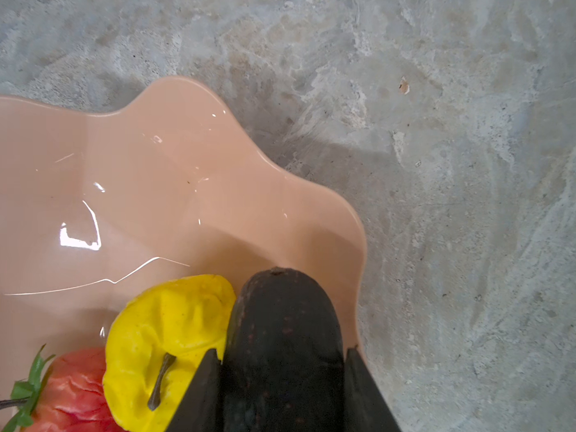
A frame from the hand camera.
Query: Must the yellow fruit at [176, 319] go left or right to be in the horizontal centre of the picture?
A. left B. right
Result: B.
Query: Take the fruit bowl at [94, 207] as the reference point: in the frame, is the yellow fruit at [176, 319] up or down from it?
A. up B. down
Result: B.
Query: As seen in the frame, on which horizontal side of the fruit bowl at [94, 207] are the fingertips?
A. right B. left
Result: A.
